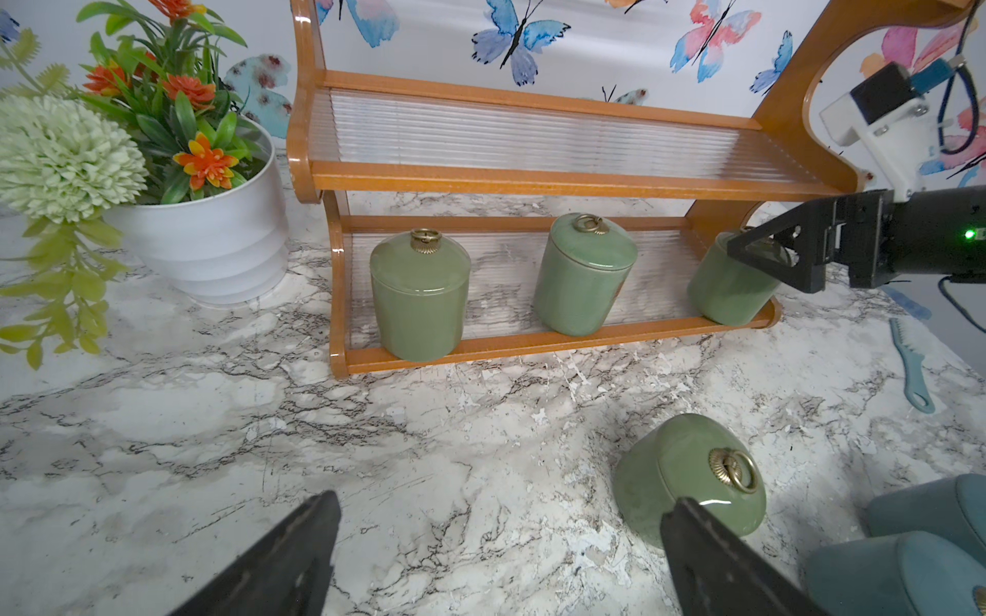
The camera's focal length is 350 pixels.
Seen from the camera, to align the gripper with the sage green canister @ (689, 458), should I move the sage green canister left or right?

left

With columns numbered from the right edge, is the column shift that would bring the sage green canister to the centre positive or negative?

positive

